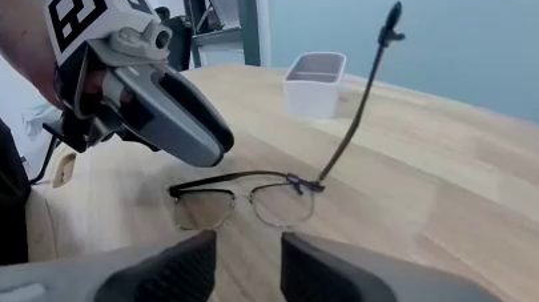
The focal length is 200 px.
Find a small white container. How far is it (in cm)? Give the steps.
Pixel: (312, 83)
Opposite edges: (284, 85), (340, 85)
Apparent size = 340 − 284 = 56 px
True size ≈ 8.9 cm
Depth = focal length × true size / apparent size = 200 × 8.9 / 56 = 31.8 cm
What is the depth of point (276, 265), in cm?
12.5
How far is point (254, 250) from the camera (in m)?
0.137
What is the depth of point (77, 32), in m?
0.107
